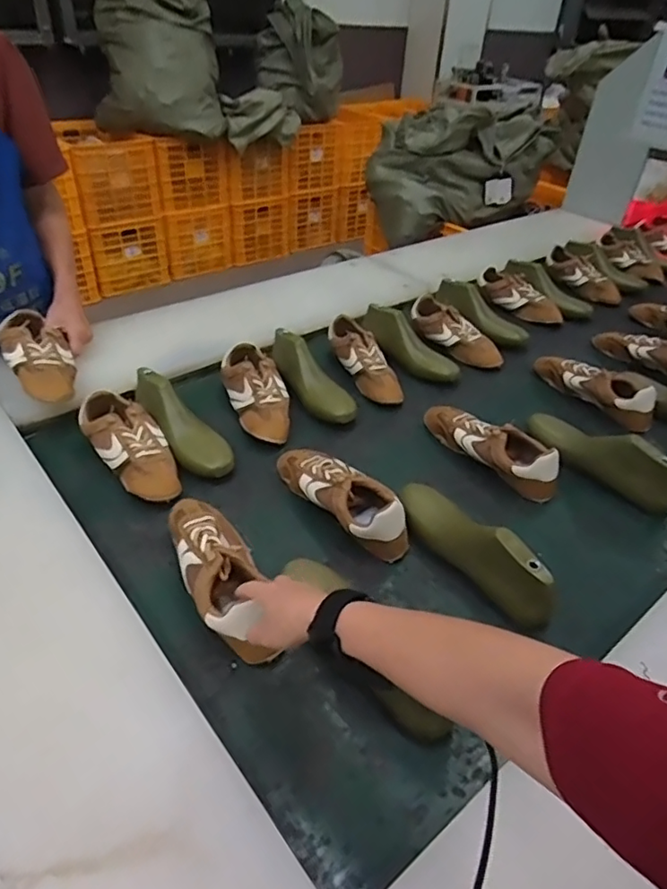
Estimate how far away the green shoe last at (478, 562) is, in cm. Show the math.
Endpoints: (405, 485), (552, 615)
True span ≈ 26.4 cm
Apparent span = sqrt((552 - 405)^2 + (615 - 485)^2) = 196 px
Focal length ≈ 570 px
Depth = focal length * true span / apparent span = 570 * 26.4 / 196 = 76.8 cm
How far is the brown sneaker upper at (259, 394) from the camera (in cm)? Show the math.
Endpoints: (234, 345), (283, 445)
True span ≈ 20.2 cm
Apparent span = sqrt((283 - 234)^2 + (445 - 345)^2) = 111 px
Depth = focal length * true span / apparent span = 570 * 20.2 / 111 = 103.7 cm
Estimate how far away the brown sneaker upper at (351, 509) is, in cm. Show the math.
Endpoints: (283, 452), (408, 550)
True span ≈ 23.6 cm
Apparent span = sqrt((408 - 283)^2 + (550 - 452)^2) = 159 px
Depth = focal length * true span / apparent span = 570 * 23.6 / 159 = 84.6 cm
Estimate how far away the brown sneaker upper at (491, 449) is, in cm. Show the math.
Endpoints: (426, 410), (556, 483)
True span ≈ 25.4 cm
Apparent span = sqrt((556 - 426)^2 + (483 - 410)^2) = 149 px
Depth = focal length * true span / apparent span = 570 * 25.4 / 149 = 97.2 cm
